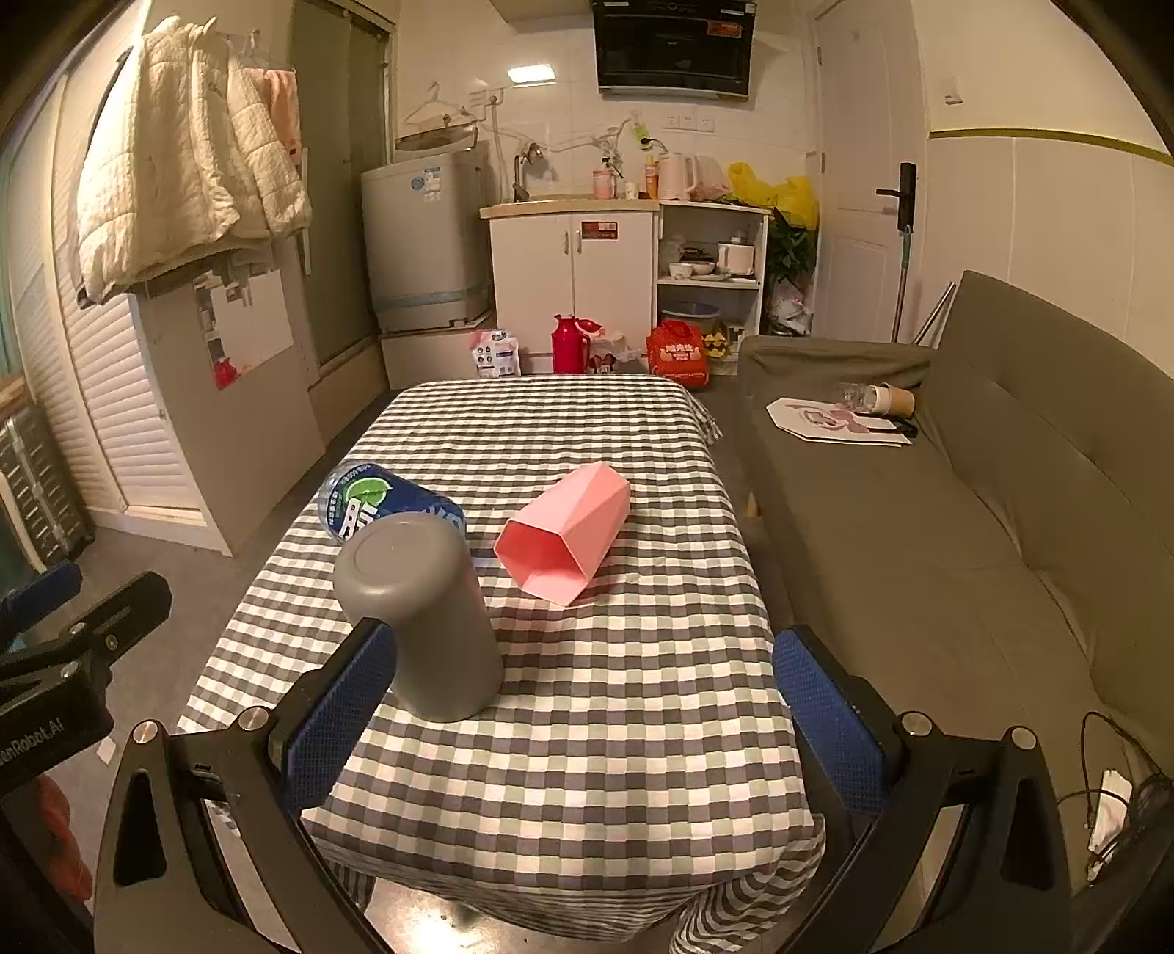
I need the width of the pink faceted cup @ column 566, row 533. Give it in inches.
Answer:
Around 2.3 inches, I'd say.
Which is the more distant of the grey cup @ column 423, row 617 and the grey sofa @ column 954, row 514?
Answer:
The more distant is the grey sofa.
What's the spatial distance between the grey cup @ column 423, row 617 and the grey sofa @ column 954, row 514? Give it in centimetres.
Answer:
Roughly 90.6 centimetres.
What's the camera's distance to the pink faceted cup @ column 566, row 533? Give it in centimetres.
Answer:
Depth: 26.3 centimetres.
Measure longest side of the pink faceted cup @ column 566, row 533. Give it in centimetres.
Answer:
I'd guess 10.8 centimetres.
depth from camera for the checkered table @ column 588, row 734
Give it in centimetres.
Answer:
Roughly 21.4 centimetres from the viewpoint.
